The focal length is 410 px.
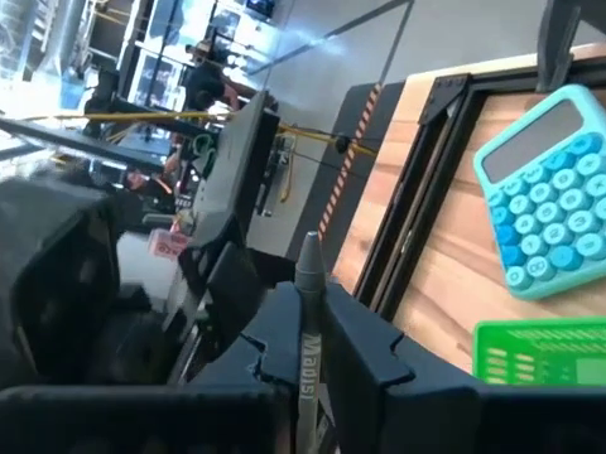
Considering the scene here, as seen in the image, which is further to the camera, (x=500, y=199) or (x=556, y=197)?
(x=500, y=199)

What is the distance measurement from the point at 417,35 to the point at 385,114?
0.467 metres

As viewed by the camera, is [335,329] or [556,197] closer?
[335,329]

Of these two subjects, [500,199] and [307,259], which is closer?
[307,259]

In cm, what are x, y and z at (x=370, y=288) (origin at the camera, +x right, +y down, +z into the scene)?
(8.7, 8.0, 54.1)

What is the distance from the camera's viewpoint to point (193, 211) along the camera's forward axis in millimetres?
1308

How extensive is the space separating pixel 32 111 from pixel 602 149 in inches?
181.30

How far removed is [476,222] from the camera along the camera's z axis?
0.429 metres

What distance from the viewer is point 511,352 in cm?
32.2

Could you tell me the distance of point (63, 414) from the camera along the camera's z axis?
34 millimetres

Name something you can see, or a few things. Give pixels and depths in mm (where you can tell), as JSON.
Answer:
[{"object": "blue calculator", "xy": [558, 191], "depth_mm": 332}, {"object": "grey pen", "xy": [308, 320]}]

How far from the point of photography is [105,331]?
0.142m

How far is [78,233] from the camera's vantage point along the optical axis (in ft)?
0.393

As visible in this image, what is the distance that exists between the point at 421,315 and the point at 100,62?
4.592 metres

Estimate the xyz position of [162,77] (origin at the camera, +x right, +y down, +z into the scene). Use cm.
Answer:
(-152.8, -162.1, 434.5)

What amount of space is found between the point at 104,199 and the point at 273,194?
3695mm

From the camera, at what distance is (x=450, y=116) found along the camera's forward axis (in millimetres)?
489

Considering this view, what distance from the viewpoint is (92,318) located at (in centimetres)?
13.8
